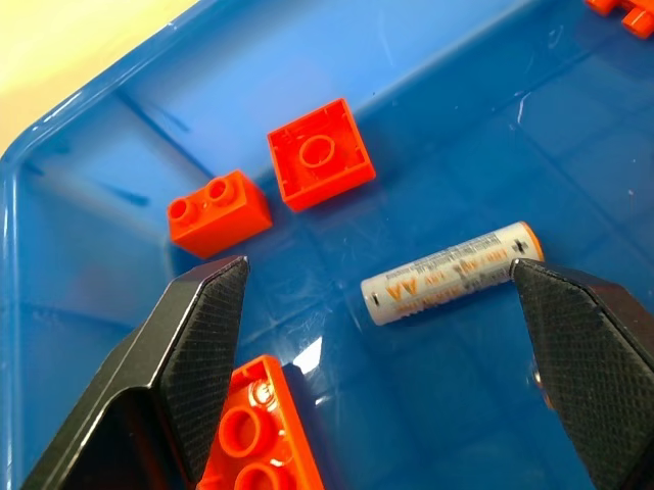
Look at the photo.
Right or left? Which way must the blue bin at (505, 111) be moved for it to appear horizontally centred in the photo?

left

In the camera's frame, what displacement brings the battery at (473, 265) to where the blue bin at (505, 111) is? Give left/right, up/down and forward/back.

right by 0.9 inches; up by 2.1 inches; forward by 1.2 inches

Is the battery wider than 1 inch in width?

no

